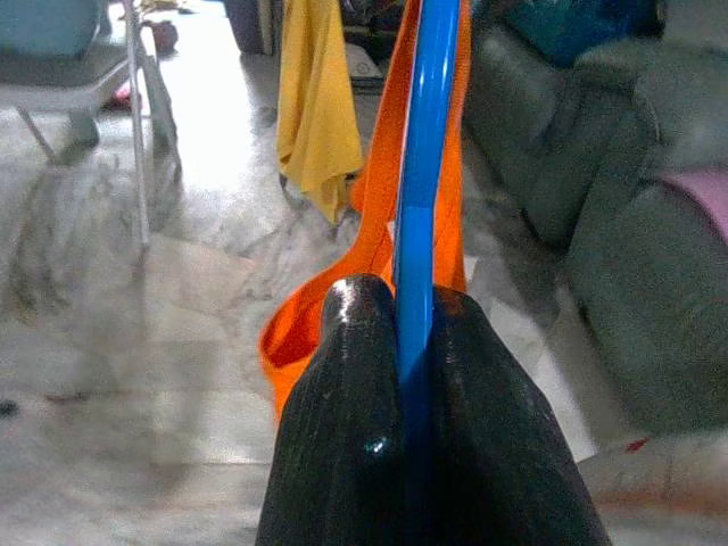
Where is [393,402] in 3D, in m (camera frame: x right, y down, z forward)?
(0.004, 0.017, 0.061)

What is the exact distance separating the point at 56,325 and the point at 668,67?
1.38 metres

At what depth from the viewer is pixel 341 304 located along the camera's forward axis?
0.265ft

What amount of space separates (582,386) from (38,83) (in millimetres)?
1359

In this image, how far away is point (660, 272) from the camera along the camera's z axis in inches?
34.07

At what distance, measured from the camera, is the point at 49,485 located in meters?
0.79

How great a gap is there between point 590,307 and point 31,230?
1.47m

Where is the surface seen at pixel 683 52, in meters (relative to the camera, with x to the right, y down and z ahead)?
(0.642, -0.441, 0.924)

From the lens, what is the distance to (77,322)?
3.334 feet

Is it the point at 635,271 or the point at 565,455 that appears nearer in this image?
the point at 565,455

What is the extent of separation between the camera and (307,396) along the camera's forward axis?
0.07 meters

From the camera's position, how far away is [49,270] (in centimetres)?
112.2

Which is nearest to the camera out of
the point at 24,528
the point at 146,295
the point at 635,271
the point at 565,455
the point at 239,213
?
the point at 565,455

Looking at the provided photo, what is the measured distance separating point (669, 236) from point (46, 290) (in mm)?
1338

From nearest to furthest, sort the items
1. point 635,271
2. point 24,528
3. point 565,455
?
1. point 565,455
2. point 24,528
3. point 635,271

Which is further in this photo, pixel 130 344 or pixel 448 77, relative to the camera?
pixel 130 344

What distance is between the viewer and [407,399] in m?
0.07

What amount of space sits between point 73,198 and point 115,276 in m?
0.39

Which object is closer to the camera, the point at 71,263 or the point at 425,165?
the point at 425,165

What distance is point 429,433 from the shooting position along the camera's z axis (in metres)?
0.07

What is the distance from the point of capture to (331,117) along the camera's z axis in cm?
91.7

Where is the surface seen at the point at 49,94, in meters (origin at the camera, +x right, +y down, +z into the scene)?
(-0.666, -0.370, 0.963)

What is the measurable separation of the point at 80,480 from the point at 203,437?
209 mm
